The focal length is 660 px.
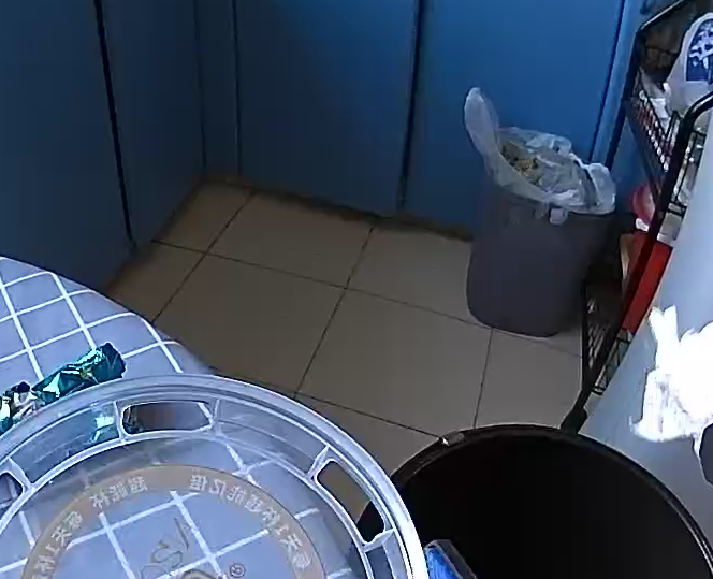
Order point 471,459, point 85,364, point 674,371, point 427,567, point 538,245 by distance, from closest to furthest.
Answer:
point 427,567 < point 674,371 < point 85,364 < point 471,459 < point 538,245

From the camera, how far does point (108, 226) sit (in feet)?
3.789

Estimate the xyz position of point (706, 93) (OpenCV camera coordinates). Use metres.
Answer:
(0.444, -0.247, 0.715)

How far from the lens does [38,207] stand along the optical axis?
92.1 centimetres

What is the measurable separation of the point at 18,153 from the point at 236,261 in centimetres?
56.9

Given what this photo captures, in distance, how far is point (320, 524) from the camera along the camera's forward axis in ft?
0.372

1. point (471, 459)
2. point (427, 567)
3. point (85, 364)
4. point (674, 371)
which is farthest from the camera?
point (471, 459)

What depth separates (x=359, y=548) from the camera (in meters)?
0.112

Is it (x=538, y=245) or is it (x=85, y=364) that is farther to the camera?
(x=538, y=245)

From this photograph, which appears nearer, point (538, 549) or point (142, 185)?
point (538, 549)

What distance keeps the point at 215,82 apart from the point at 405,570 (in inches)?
55.35

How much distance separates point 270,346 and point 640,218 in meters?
0.665

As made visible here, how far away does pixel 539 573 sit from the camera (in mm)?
422

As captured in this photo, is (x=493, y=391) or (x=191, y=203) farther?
(x=191, y=203)

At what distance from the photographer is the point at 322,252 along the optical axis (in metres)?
1.407

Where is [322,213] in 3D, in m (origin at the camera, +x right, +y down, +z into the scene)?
(-0.074, -0.174, 1.524)

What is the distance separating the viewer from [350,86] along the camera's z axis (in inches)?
52.00

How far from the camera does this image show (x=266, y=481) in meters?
0.116

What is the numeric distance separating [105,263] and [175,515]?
45.37 inches

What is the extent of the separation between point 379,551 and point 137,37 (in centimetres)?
115.7

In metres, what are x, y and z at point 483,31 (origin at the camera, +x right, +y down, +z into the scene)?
(0.264, -0.486, 1.188)

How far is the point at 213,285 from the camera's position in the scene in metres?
1.279

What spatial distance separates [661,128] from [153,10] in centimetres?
88.2
